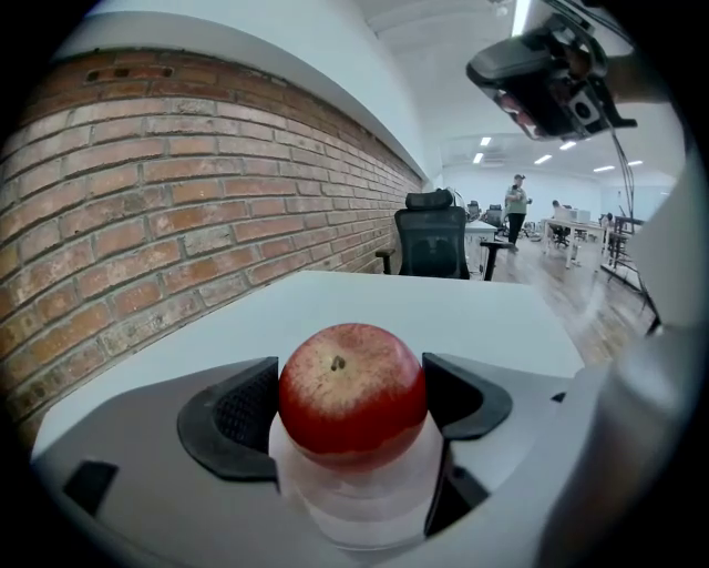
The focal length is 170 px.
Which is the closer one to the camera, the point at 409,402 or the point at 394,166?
the point at 409,402

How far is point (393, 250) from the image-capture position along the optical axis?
82.2cm

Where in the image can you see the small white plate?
(360, 505)

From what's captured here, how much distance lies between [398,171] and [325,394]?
1722 millimetres

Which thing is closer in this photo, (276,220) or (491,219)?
(276,220)

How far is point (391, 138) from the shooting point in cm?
89.5

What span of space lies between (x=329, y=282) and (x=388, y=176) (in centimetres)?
114.7

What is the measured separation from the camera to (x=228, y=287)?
1.128 ft

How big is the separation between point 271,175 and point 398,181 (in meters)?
1.301

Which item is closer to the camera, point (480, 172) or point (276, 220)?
point (276, 220)

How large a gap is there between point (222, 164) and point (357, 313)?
0.459 m

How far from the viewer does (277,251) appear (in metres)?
0.454

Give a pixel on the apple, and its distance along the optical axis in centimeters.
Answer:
[352, 389], 7.8 centimeters

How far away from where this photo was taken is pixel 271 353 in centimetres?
19.3

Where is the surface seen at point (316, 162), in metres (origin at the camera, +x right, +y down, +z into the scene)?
(-0.137, -0.445, 0.544)

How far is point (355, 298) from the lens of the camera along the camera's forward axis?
0.991 feet

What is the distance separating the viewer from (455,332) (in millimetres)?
180

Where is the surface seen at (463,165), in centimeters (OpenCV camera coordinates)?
(303.3, -315.9, 354.5)

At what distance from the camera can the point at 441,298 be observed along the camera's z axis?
0.834 feet
